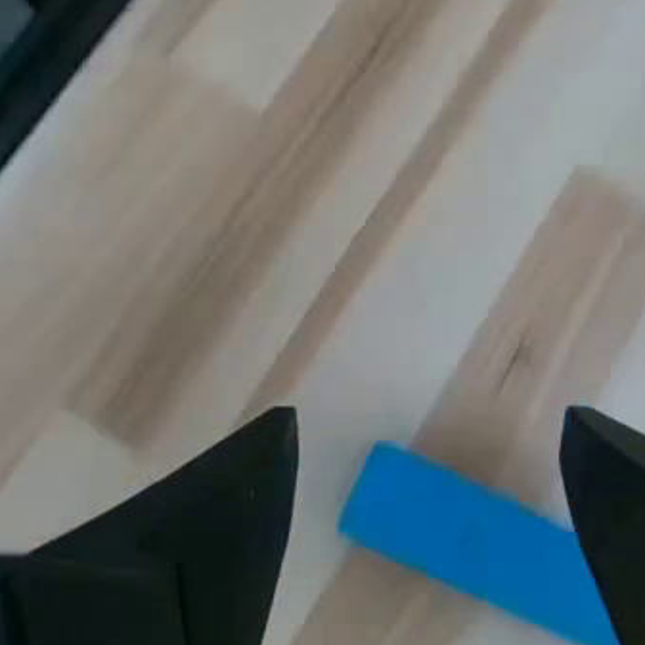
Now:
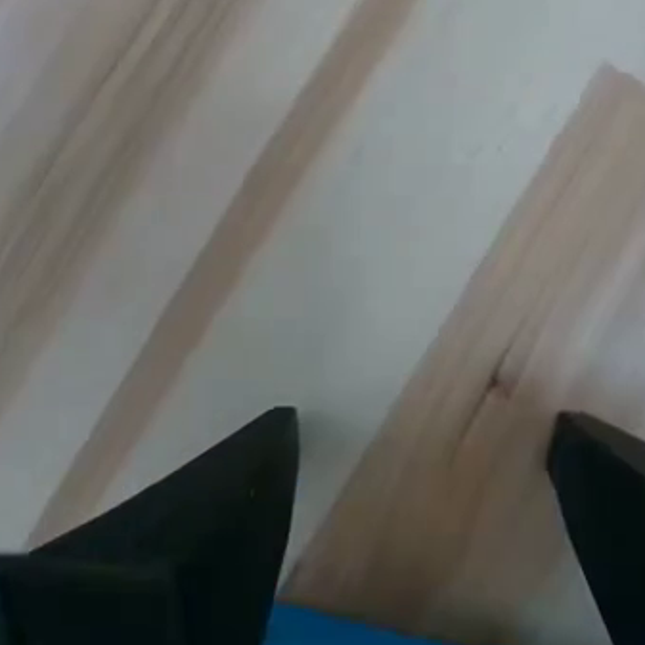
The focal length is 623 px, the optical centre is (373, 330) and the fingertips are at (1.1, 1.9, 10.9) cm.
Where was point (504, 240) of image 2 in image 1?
[521, 268]
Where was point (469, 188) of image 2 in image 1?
[500, 235]
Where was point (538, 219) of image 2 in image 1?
[542, 255]
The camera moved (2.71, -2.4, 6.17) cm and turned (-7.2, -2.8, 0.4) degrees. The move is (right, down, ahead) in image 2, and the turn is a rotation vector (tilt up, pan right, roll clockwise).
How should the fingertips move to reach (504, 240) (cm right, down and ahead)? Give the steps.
Match in image 1: (521, 268)
Lens distortion: small
Without the rotation = (521, 268) rotated by (7.2, 2.8, -0.4) degrees = (556, 185)
Shift in y = 185 - 240 = -55 px
Pixels from centre = 185 - 330 = -145 px
Depth = (focal length * move down - pixels from centre * move ahead) / shift = (623 * (-2.4) - (-145) * 6.17) / (-55) = (-1495.2 - (-894.65)) / (-55) = -600.55 / (-55) = 10.9 cm
Right of the camera = (x - centre x) * depth / focal length = (504 - 373) * 10.9 / 623 = 2.3 cm
Down from the camera = (y - centre y) * depth / focal length = (240 - 330) * 10.9 / 623 = -1.6 cm
Offset = (right, down, depth) - fingertips = (2.3, -1.6, 10.9) - (1.1, 1.9, 10.9) = (1.2, -3.5, 0.0) cm
Would closing now pinch that exact spot? no
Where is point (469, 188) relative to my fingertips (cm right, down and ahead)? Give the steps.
Match in image 1: (500, 235)
Lens distortion: small
Without the rotation = (500, 235) rotated by (7.2, 2.8, -0.4) degrees = (535, 150)
Shift in x = 535 - 469 = 66 px
Pixels from centre = 535 - 373 = 162 px
Depth = (focal length * move right - pixels from centre * move ahead) / shift = (623 * 2.71 - 162 * 6.17) / 66 = (1688.33 - 999.54) / 66 = 688.79 / 66 = 10.4 cm
Right of the camera = (x - centre x) * depth / focal length = (469 - 373) * 10.4 / 623 = 1.6 cm
Down from the camera = (y - centre y) * depth / focal length = (188 - 330) * 10.4 / 623 = -2.4 cm
Offset = (right, down, depth) - fingertips = (1.6, -2.4, 10.4) - (1.1, 1.9, 10.9) = (0.5, -4.3, -0.5) cm
Would closing now pinch that exact spot? no
